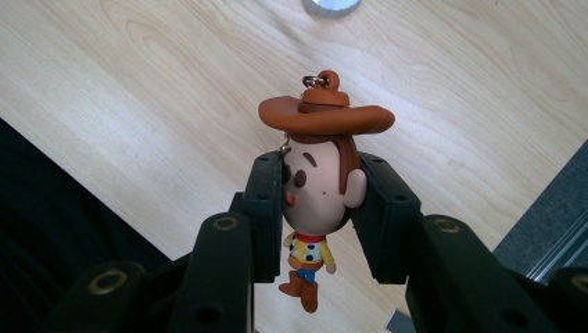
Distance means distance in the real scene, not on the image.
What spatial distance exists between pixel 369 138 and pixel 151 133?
0.657ft

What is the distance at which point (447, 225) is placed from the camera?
0.074 meters

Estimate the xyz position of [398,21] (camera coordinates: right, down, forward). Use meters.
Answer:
(0.100, -0.137, 0.281)

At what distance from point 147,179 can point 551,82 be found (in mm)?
394

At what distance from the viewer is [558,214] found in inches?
37.28

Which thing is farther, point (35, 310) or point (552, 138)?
point (35, 310)

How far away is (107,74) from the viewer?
0.886ft

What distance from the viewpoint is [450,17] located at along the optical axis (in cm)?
28.4

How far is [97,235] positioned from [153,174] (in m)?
0.125

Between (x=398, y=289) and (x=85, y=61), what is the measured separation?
358 millimetres

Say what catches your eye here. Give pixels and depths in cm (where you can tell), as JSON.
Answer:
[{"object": "cowboy figurine keychain", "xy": [318, 182], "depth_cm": 9.5}, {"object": "small grey disc", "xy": [332, 4]}]

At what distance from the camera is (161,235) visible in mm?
274

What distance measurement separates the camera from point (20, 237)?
0.322m

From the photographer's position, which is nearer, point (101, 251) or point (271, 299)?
point (271, 299)

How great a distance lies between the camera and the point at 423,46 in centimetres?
28.3

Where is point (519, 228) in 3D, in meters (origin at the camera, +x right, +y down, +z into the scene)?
(0.713, 0.192, 0.940)

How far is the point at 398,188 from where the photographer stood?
0.084 m

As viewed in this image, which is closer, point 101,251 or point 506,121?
point 506,121
